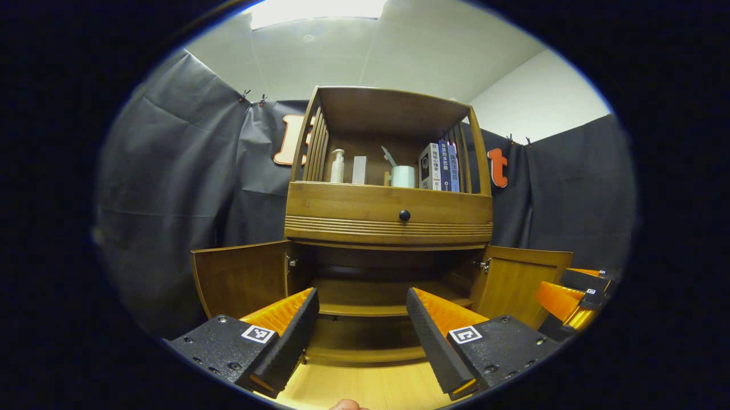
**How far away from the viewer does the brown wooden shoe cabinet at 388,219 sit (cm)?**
39 cm

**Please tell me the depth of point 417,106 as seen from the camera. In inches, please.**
22 in

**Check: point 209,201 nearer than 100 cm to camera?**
yes

